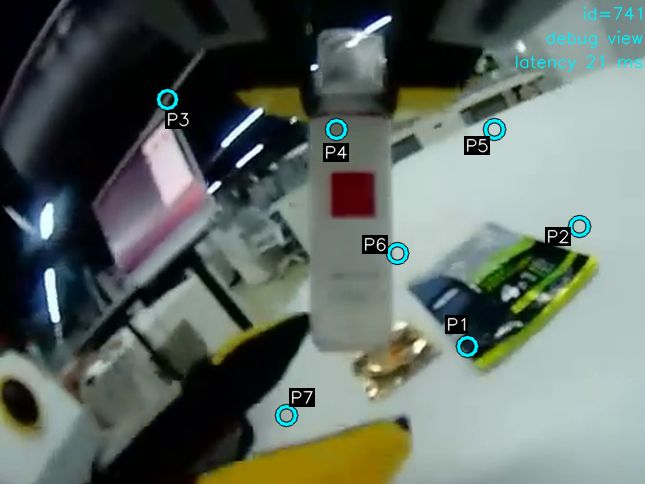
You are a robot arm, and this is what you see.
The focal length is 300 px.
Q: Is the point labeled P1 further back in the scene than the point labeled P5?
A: no
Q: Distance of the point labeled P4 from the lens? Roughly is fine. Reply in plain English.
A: The point labeled P4 sits about 10 centimetres away.
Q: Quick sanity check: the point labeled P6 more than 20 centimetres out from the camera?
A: yes
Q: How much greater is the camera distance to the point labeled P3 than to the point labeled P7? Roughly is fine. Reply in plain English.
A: Close to 279 centimetres.
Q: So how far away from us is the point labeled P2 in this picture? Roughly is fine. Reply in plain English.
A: I'd say 19 centimetres.
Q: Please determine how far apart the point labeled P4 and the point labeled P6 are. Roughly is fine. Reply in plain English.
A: Best guess: 31 centimetres.
